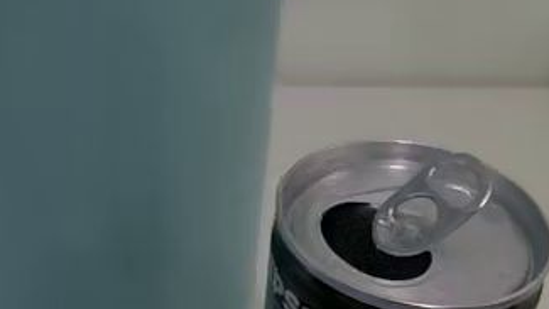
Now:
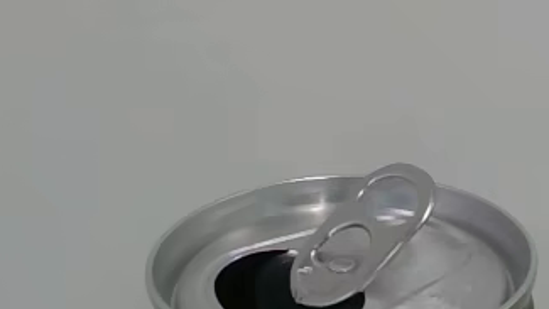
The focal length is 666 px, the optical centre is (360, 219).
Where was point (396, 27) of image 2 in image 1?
out of view
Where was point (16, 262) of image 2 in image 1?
out of view
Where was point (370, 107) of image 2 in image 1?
out of view
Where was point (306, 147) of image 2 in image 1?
out of view
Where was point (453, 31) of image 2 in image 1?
out of view
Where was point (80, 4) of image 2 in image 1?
out of view
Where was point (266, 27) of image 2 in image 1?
out of view
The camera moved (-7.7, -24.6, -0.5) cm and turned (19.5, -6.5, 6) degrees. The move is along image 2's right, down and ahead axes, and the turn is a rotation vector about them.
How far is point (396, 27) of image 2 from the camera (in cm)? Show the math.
In image 1: out of view, so can't triangulate
Estimated depth: about 28.3 cm
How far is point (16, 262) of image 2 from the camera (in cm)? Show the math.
In image 1: out of view, so can't triangulate
Estimated depth: about 27.5 cm
